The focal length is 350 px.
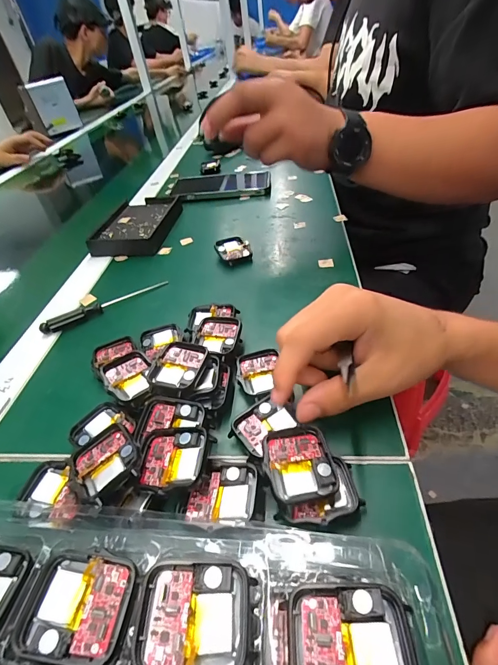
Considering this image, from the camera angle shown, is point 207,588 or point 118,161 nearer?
point 207,588

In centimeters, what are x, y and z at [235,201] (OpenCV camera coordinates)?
(-2.1, -20.2, 54.0)

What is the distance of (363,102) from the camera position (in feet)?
1.627

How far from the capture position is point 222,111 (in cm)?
32.2

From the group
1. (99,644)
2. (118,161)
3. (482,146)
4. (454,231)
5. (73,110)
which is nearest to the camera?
(99,644)

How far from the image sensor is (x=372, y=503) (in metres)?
0.196

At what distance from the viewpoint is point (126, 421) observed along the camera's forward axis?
0.248 metres

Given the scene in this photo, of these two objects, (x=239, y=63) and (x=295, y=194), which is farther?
(x=239, y=63)

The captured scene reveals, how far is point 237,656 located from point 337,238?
1.295 feet

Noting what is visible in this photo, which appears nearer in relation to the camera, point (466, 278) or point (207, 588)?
point (207, 588)

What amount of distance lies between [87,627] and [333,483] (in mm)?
127

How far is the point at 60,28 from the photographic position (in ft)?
4.617

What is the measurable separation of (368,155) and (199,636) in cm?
40.9

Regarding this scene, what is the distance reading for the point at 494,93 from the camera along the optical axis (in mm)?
369

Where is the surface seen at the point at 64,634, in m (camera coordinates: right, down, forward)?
(-0.074, 0.121, 0.139)

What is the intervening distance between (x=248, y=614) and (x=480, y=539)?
24.0 centimetres

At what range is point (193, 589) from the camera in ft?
0.470

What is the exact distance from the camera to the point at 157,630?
13.3 cm

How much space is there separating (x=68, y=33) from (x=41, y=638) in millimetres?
1994

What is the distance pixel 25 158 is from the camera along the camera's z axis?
34.50 inches

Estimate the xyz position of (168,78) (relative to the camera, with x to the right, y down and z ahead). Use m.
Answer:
(-0.491, -1.543, 2.117)

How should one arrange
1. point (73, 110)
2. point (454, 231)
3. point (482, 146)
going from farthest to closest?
point (73, 110)
point (454, 231)
point (482, 146)

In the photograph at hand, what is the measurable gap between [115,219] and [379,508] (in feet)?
1.561
